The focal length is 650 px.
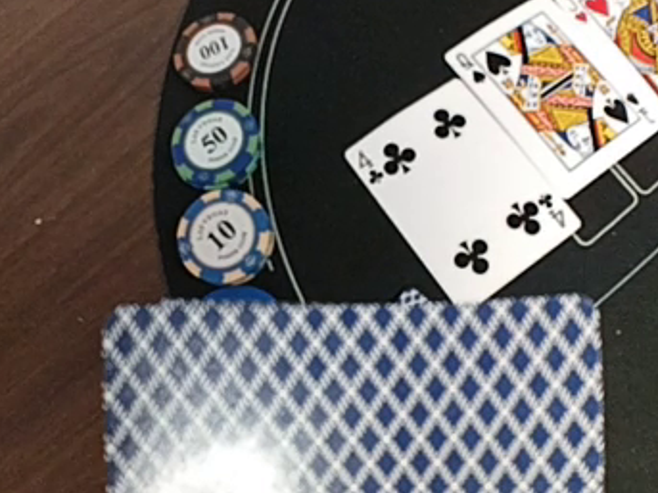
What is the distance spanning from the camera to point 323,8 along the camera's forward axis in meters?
0.294

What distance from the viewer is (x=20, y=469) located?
26.6cm

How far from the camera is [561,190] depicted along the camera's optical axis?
253mm

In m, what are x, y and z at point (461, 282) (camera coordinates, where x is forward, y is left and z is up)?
(0.250, -0.052, -0.014)

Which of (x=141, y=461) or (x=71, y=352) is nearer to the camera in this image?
(x=141, y=461)

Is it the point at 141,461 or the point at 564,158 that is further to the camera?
the point at 564,158

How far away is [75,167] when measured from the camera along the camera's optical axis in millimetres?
299

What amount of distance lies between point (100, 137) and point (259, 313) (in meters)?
0.254

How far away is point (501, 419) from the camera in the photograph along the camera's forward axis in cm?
7.2

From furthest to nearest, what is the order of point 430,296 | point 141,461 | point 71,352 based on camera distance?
point 71,352 → point 430,296 → point 141,461

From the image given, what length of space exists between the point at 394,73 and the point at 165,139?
109 mm

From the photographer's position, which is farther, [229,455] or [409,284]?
[409,284]

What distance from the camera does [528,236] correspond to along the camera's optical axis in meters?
0.250

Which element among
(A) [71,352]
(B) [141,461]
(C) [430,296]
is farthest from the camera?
(A) [71,352]

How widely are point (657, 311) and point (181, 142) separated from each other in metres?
0.213

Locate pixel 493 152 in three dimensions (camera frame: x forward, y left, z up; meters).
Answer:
(0.261, -0.069, 0.039)

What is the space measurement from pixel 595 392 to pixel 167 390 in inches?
2.00

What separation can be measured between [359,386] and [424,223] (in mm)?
190

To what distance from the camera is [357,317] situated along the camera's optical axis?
0.076 metres

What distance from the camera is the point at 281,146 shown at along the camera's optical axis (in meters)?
0.279

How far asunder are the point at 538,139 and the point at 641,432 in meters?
0.128

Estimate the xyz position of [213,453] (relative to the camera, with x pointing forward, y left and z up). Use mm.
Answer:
(72, 13, -24)

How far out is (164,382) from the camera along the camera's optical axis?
2.88 inches
